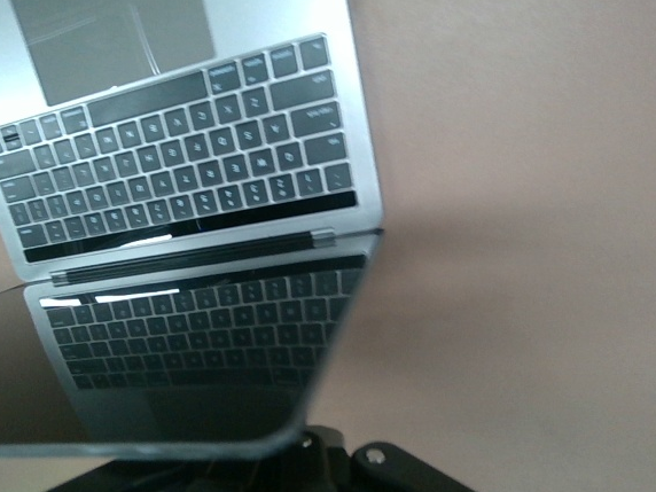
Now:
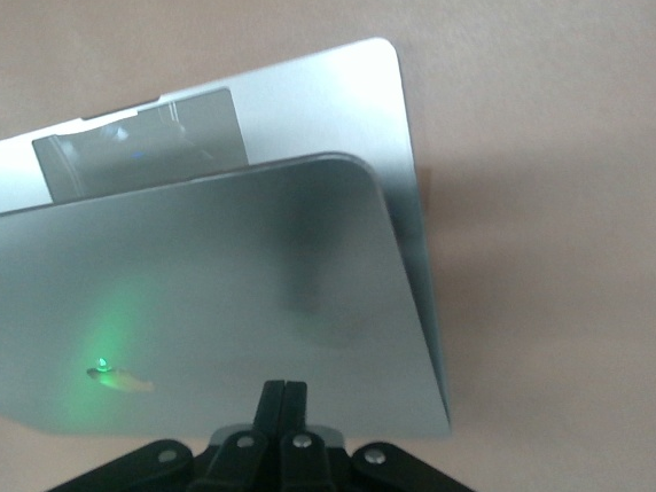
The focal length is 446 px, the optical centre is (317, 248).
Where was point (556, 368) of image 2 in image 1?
[471, 155]
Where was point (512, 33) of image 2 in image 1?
out of view
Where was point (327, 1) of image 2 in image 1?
out of view
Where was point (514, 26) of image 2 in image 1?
out of view
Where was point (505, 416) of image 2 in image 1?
[430, 209]
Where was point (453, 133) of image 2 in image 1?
out of view
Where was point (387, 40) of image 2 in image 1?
out of view
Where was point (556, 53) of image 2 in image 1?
out of view
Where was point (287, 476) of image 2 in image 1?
on the gripper
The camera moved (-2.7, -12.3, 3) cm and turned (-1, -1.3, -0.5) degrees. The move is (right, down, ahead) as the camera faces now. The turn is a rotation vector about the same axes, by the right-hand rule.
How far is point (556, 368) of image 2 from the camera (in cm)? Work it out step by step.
In image 1: (471, 155)
Lens distortion: small
Corrected for the turn = (471, 155) rotated by (1, 1.3, 0.5) degrees = (484, 147)
Parallax in y = 147 − 368 = -221 px
Pixels from centre = 147 − 248 = -101 px
Depth = (focal length × move down − pixels from centre × move ahead) / parallax = (446 × (-12.3) − (-101) × 3) / (-221) = (-5485.8 − (-303)) / (-221) = -5182.8 / (-221) = 23.5 cm
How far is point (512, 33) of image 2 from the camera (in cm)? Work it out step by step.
In image 1: out of view, so can't triangulate
Depth by eye ≈ 19.4 cm
